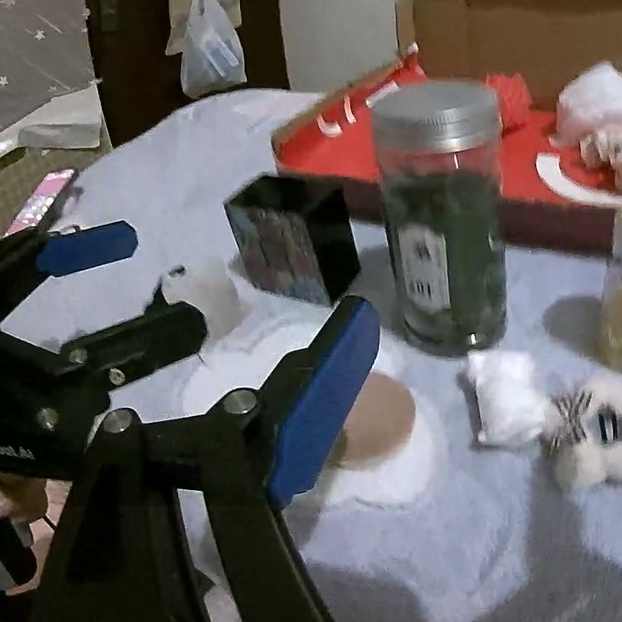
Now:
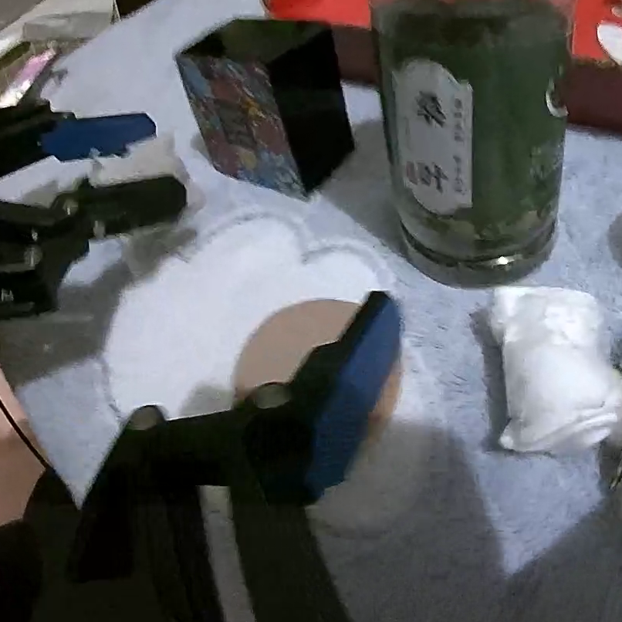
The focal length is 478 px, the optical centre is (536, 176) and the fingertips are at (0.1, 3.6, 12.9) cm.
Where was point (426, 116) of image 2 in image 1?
[419, 255]
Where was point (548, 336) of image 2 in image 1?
[501, 378]
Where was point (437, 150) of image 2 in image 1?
[427, 274]
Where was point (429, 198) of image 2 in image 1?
[424, 303]
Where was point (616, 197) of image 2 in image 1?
[547, 291]
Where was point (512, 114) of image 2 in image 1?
[468, 252]
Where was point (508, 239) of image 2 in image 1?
[475, 324]
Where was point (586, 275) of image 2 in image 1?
[527, 343]
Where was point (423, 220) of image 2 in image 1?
[419, 317]
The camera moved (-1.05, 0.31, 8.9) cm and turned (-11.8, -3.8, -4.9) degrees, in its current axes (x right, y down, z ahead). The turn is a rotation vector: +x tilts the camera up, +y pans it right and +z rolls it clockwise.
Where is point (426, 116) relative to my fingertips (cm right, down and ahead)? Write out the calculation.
In image 1: (419, 255)
Lens distortion: too large to triangulate
Depth by eye: about 11.8 cm
Right of the camera = (x - centre x) * depth / focal length = (426 - 536) * 11.8 / 478 = -2.7 cm
Down from the camera = (y - centre y) * depth / focal length = (116 - 176) * 11.8 / 478 = -1.5 cm
Offset = (right, down, depth) - fingertips = (-2.7, -1.5, 11.8) - (0.1, 3.6, 12.9) = (-2.8, -5.1, -1.1) cm
Would closing now pinch that exact spot? no
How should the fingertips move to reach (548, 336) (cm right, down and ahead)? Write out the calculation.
In image 1: (501, 378)
Lens distortion: too large to triangulate
Depth by eye: about 11.8 cm
Right of the camera: about 0.3 cm
Down from the camera: about 4.1 cm
Offset = (right, down, depth) - fingertips = (0.3, 4.1, 11.8) - (0.1, 3.6, 12.9) = (0.2, 0.5, -1.1) cm
Would closing now pinch that exact spot? yes
